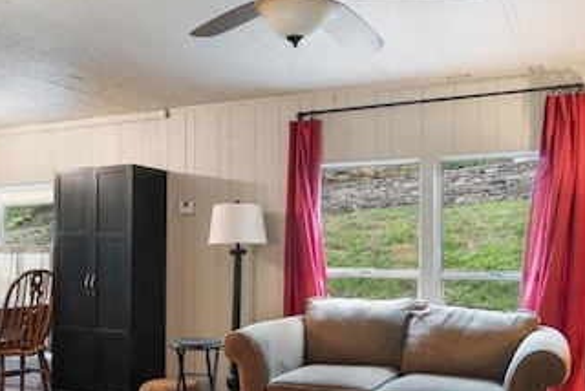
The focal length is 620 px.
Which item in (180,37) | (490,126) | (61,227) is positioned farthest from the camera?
(61,227)

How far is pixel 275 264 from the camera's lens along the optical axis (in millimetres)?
4585

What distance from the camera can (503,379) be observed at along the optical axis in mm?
3312

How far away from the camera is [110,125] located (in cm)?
536

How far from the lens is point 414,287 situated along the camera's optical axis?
13.9 ft

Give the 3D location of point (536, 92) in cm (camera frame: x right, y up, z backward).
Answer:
(150, 63, -390)

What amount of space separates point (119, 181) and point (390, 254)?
6.92ft

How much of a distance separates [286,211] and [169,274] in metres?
1.17

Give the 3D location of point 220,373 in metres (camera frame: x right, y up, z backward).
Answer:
(-0.55, -1.37, -4.66)

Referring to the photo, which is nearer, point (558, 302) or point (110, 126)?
point (558, 302)

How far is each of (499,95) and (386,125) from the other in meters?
0.76

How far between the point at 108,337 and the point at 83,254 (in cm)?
68

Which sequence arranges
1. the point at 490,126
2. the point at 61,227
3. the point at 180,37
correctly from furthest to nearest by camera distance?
the point at 61,227 → the point at 490,126 → the point at 180,37

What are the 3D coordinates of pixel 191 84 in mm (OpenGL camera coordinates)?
(-707, 761, -4358)

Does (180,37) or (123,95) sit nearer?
(180,37)

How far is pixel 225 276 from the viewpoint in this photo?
4767mm

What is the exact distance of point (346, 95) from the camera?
4.46 meters

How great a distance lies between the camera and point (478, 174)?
13.4 feet

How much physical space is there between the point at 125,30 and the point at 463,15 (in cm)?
171

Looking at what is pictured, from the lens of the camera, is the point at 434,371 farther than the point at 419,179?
No

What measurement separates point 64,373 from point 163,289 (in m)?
1.00

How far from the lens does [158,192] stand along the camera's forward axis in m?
4.93

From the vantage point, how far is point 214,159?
16.0 feet
